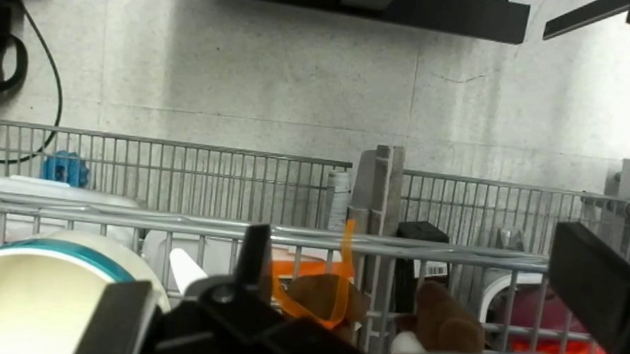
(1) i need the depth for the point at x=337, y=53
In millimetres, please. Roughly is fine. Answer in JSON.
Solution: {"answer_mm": 1031}
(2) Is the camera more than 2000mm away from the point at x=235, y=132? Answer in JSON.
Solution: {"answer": false}
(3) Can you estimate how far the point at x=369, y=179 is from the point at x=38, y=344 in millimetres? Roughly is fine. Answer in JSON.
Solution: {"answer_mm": 645}
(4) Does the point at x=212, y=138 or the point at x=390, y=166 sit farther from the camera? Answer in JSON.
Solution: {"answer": "point at x=212, y=138"}
